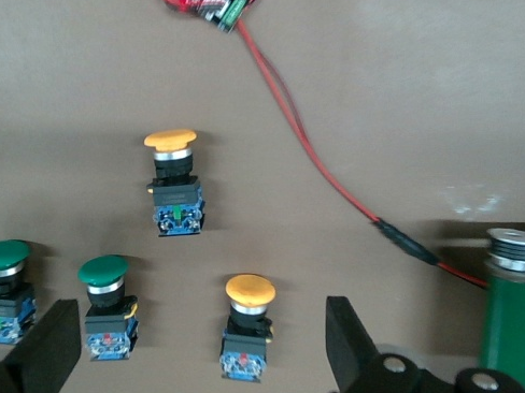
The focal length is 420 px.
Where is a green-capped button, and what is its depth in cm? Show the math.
Position in the image: (100, 271)
Edge pixels: (78, 276), (127, 266)
Span in the image = sqrt((127 - 78)^2 + (276 - 266)^2) = 50 px
True span ≈ 3.7 cm
Distance = focal length * true span / span in the image = 420 * 3.7 / 50 = 31.1 cm
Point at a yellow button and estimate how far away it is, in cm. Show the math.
Position in the image: (251, 290)
Edge pixels: (226, 290), (274, 290)
Span in the image = 274 - 226 = 48 px
True span ≈ 3.8 cm
Distance = focal length * true span / span in the image = 420 * 3.8 / 48 = 33.2 cm
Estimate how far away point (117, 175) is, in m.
0.34
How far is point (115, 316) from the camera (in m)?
0.33
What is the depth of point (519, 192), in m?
0.33
